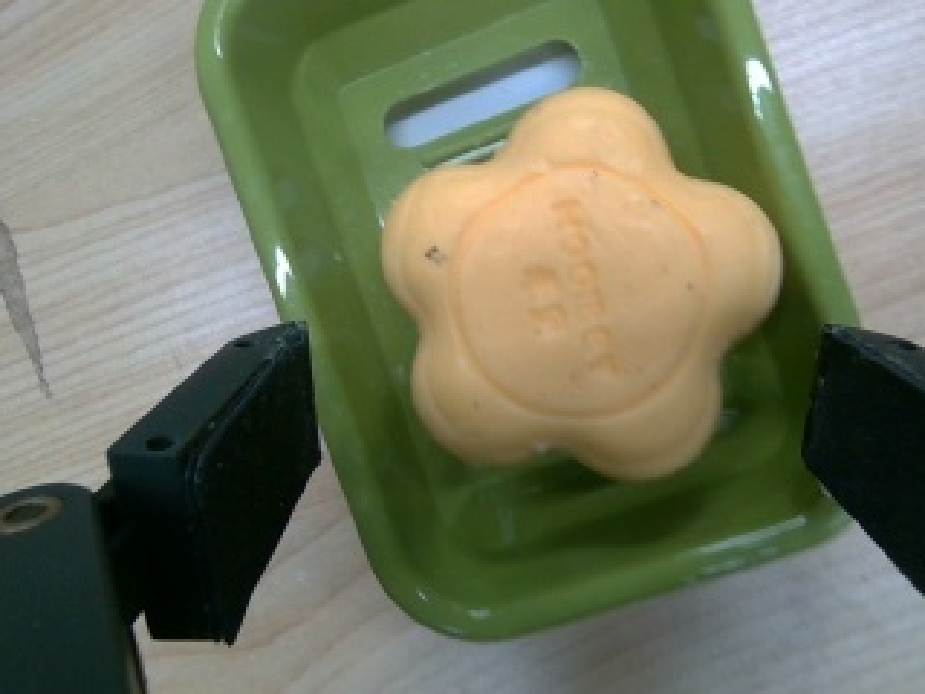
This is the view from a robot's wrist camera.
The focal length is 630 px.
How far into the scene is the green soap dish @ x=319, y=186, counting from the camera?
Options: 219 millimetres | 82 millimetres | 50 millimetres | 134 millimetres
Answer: 134 millimetres
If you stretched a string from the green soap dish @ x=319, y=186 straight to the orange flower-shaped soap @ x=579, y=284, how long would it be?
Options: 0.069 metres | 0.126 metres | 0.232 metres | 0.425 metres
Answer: 0.069 metres
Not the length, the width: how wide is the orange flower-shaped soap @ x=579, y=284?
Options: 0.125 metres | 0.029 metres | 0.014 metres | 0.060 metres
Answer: 0.060 metres
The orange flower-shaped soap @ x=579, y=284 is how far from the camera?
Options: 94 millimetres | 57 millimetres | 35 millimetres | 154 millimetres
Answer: 94 millimetres
